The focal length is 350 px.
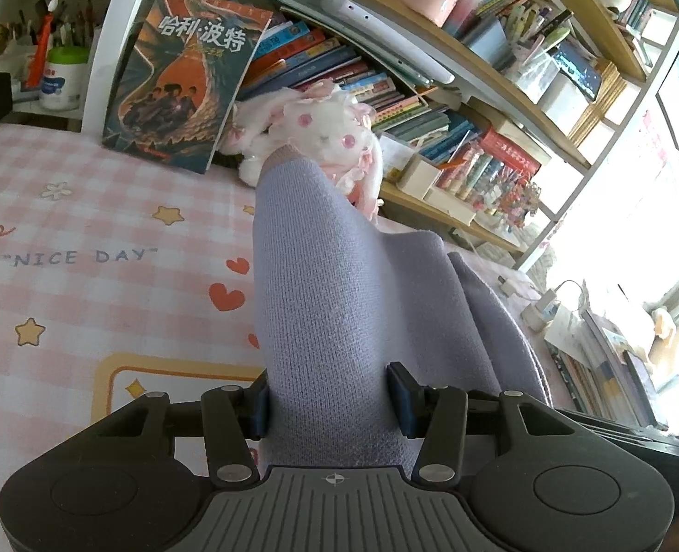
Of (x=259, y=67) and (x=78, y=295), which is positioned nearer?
(x=78, y=295)

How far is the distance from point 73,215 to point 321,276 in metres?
0.294

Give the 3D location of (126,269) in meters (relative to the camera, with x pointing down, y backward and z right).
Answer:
(-0.007, -0.261, -0.186)

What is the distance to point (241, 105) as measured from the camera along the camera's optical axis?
0.427 m

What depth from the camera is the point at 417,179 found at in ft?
2.019

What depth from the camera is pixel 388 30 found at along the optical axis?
367 mm

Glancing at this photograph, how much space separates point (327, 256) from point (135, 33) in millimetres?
451

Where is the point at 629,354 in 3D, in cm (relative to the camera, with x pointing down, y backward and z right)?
(13.1, -43.0, 50.4)

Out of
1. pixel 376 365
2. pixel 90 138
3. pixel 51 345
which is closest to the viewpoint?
pixel 376 365

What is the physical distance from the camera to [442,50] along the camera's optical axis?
1.528ft

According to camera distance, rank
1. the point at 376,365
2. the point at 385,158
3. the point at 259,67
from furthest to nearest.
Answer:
the point at 385,158
the point at 259,67
the point at 376,365

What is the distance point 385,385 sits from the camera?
0.127 meters

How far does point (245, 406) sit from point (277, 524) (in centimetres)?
5.2

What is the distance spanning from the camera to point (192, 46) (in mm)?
333

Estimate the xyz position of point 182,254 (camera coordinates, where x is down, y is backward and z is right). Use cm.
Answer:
(-2.2, -31.0, -15.2)

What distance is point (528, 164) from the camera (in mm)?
696

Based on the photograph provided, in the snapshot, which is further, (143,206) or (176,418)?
(143,206)

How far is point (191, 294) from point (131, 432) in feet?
0.730

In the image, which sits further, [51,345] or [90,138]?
[90,138]

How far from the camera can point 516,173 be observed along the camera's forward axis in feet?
2.264

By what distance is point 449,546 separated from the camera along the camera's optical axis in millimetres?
39

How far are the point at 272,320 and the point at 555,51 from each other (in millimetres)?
657

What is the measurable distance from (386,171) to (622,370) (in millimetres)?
545
